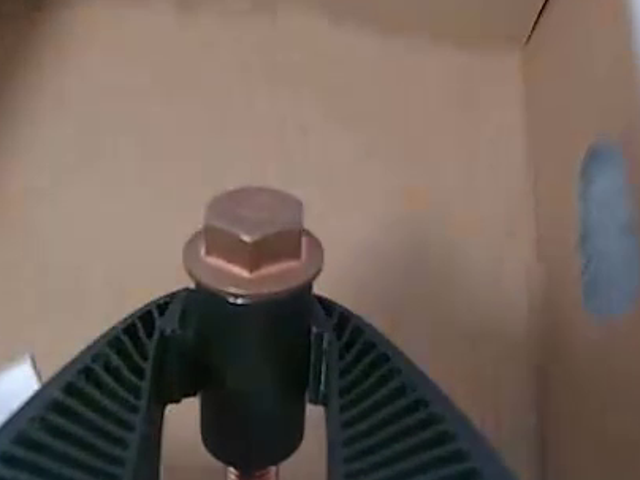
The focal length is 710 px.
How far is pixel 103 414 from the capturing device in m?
0.10

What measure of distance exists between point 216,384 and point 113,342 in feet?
0.07

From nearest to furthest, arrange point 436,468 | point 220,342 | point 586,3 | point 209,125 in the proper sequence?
point 436,468 < point 220,342 < point 586,3 < point 209,125

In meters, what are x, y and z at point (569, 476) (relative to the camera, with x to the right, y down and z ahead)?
(0.059, 0.056, 0.177)

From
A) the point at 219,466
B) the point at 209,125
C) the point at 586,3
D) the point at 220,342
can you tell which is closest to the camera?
the point at 220,342

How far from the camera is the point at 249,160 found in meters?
0.23

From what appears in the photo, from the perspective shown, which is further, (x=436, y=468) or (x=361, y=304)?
(x=361, y=304)

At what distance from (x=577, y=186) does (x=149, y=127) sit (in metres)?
0.13

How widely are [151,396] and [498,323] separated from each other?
12.9 centimetres

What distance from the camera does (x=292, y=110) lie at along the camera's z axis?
23.6cm

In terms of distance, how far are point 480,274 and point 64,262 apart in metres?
0.12

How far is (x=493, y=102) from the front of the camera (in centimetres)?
24.3

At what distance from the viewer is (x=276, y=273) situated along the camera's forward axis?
0.370 feet

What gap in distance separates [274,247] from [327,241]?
0.11 m

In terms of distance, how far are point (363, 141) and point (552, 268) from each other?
2.80 inches

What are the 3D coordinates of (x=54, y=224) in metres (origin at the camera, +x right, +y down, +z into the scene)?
(-0.079, -0.005, 0.212)

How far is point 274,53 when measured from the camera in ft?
0.80

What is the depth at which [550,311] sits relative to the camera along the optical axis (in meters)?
0.20

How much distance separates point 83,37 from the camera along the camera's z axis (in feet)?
0.80

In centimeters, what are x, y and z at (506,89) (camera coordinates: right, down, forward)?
(6.4, -5.2, 24.6)

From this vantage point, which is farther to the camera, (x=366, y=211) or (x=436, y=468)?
(x=366, y=211)

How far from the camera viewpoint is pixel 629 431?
0.513 ft

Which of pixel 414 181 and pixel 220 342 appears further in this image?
pixel 414 181
